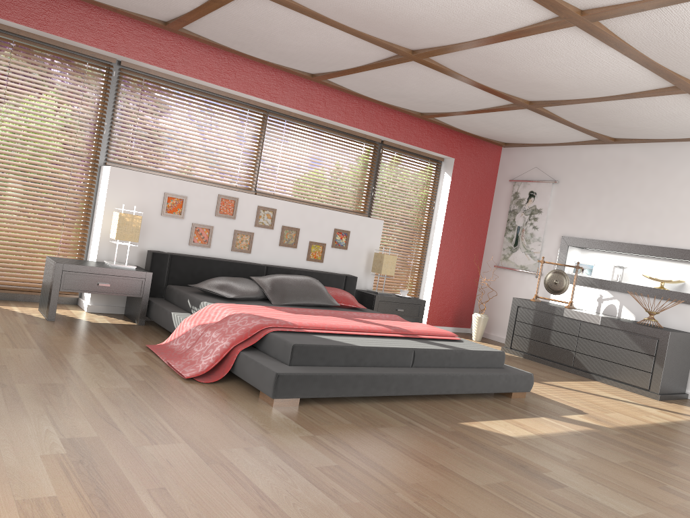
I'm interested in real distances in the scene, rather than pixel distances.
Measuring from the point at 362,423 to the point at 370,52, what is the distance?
9.30 ft

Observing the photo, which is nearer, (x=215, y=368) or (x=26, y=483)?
(x=26, y=483)

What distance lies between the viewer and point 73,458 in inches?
84.1

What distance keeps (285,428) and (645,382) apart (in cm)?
386

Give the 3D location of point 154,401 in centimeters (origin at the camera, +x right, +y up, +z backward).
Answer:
(-93, -69, -291)

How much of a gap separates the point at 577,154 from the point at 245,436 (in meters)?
5.49

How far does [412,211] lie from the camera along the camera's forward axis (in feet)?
23.6

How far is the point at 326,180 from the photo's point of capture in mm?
6383

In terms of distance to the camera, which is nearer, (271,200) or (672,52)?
(672,52)

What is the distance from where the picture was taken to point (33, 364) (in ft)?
10.4

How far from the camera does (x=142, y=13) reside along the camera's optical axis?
4587 millimetres

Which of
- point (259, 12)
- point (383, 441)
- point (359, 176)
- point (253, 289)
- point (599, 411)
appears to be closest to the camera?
point (383, 441)

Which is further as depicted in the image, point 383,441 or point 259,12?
point 259,12

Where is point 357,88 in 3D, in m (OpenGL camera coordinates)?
(0.12, 1.62, -5.66)

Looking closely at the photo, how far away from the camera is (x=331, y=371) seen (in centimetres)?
335

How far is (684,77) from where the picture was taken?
13.2 feet

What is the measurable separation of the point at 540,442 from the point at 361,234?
3.44 meters

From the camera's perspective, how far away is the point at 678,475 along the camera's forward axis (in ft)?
10.3

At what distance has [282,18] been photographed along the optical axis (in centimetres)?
411

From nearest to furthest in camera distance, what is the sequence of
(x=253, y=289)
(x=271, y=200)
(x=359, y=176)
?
(x=253, y=289) → (x=271, y=200) → (x=359, y=176)

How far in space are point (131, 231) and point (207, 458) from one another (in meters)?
2.80

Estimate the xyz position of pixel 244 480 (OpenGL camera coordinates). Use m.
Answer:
(-0.37, -0.81, -2.19)

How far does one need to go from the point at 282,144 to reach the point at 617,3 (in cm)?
361
